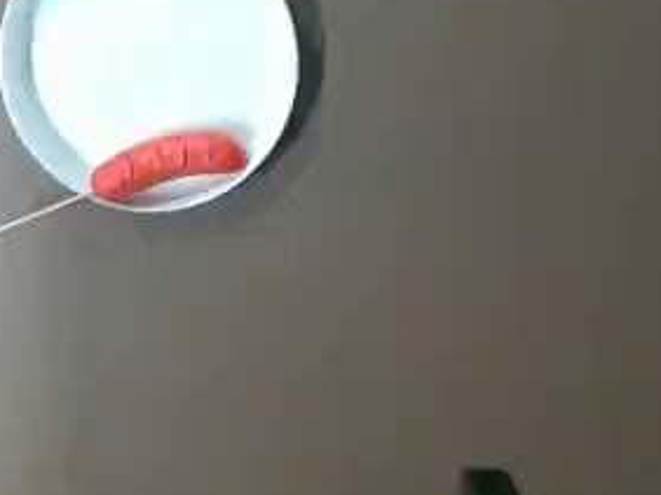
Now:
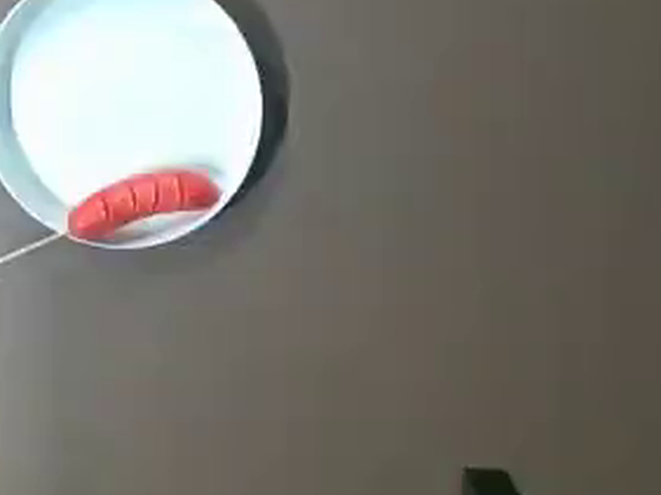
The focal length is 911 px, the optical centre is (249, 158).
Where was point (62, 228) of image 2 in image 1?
[84, 189]
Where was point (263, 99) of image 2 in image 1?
[299, 60]
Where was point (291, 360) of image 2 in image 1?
[319, 330]
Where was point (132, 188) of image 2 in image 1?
[159, 149]
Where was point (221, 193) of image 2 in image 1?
[250, 157]
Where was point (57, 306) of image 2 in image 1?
[77, 269]
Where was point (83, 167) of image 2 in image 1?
[107, 125]
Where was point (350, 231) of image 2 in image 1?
[385, 199]
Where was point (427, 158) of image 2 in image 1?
[469, 125]
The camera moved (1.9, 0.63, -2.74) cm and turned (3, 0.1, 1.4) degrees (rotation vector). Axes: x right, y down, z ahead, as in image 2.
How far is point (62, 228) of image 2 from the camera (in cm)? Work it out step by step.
Same point in image 1: (84, 189)
Lens distortion: small
With the camera's turn undone = (84, 189) rotated by (-3, -0.1, -1.4) degrees = (83, 241)
Disparity in x = 83 - 62 = 21 px
Pixels from centre = 83 - 249 = -166 px
Depth = (focal length × move right - pixels from centre × move ahead) / disparity = (911 × 1.9 - (-166) × (-2.74)) / 21 = (1730.9 - 454.84) / 21 = 1276.06 / 21 = 60.8 cm
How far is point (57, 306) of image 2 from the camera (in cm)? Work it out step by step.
Same point in image 1: (77, 269)
Lens distortion: small
With the camera's turn undone = (77, 269) rotated by (-3, -0.1, -1.4) degrees = (77, 322)
Disparity in x = 77 - 57 = 20 px
Pixels from centre = 77 - 249 = -172 px
Depth = (focal length × move right - pixels from centre × move ahead) / disparity = (911 × 1.9 - (-172) × (-2.74)) / 20 = (1730.9 - 471.28) / 20 = 1259.62 / 20 = 63.0 cm
